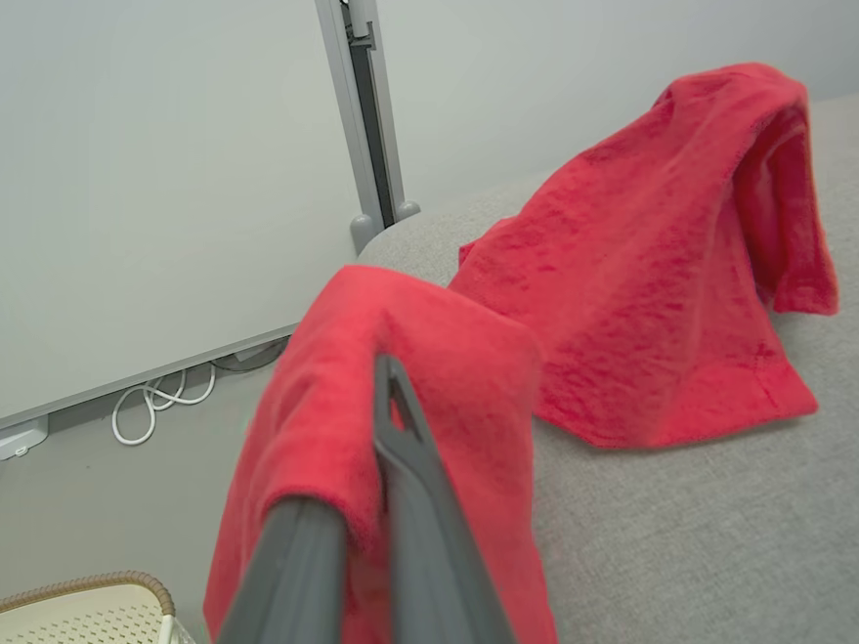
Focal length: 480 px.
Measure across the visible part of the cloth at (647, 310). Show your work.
Physical size ≈ 14.7 cm
Endpoints: (618, 132), (669, 444)
Apparent size = sqrt((669 - 618)^2 + (444 - 132)^2) = 316 px
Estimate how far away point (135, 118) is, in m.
0.619
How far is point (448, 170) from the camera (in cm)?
77.1
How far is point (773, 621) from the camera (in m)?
0.165
